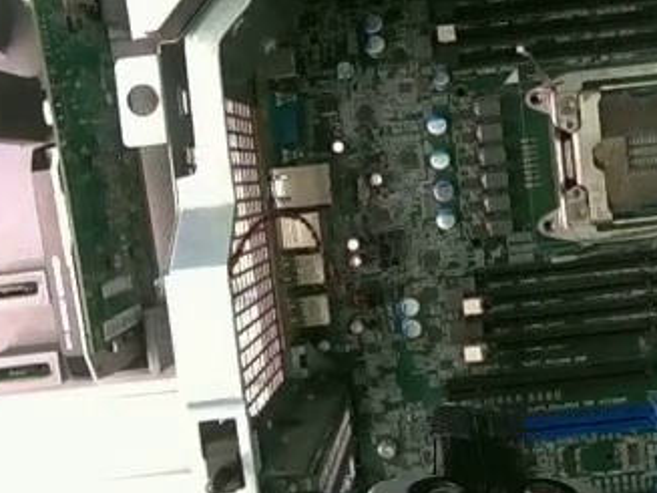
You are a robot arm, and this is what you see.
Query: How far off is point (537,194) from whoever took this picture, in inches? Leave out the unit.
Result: 13.4
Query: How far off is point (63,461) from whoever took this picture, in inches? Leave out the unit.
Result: 15.9
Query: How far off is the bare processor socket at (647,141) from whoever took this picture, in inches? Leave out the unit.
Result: 13.0
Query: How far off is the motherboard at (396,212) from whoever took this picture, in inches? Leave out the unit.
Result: 13.8
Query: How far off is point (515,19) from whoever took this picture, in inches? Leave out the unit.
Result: 13.1
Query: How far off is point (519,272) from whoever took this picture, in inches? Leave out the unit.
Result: 13.5
